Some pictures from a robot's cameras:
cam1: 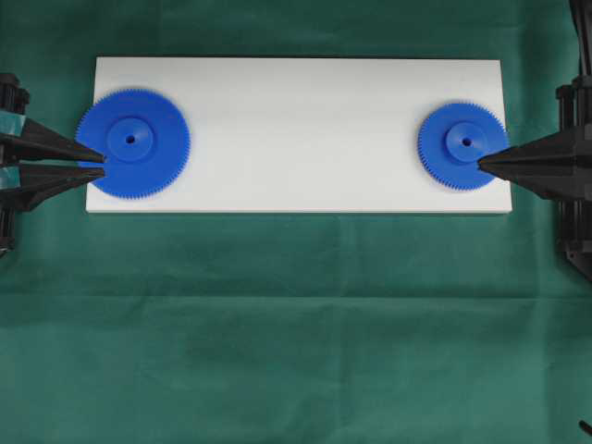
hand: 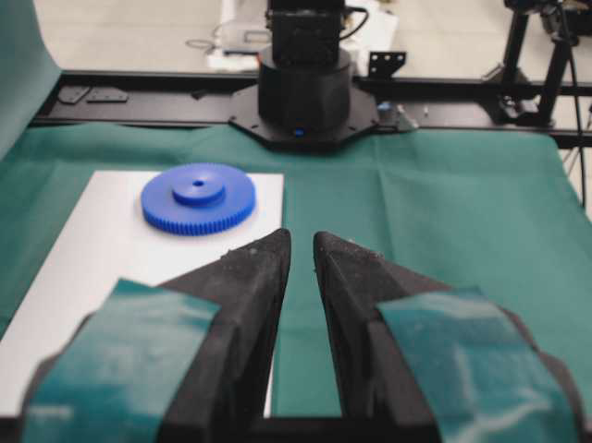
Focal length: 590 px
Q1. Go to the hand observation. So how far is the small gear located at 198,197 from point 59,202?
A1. About 16.9 centimetres.

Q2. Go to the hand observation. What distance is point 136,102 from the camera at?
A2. About 91.0 centimetres.

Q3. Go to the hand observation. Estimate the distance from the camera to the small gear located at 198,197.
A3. About 61.1 centimetres.

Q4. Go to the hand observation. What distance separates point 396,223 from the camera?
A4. About 63.8 centimetres.

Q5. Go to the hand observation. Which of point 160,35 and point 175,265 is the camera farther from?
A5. Point 160,35.

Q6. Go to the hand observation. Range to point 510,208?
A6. About 67.2 centimetres.

